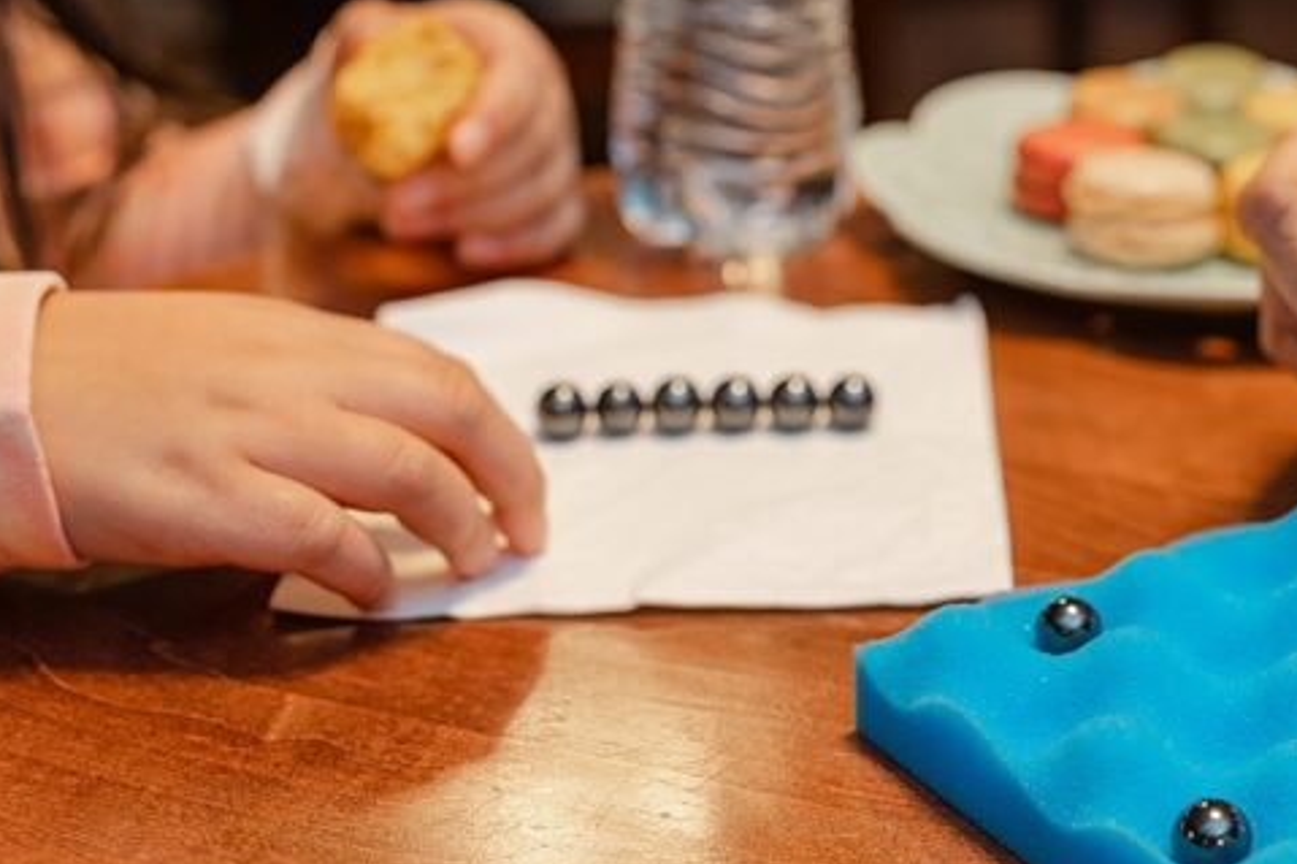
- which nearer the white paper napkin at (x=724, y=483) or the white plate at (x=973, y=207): the white paper napkin
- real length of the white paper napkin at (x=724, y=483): 16.2 cm
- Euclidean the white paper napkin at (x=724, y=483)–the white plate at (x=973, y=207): 16.1 cm
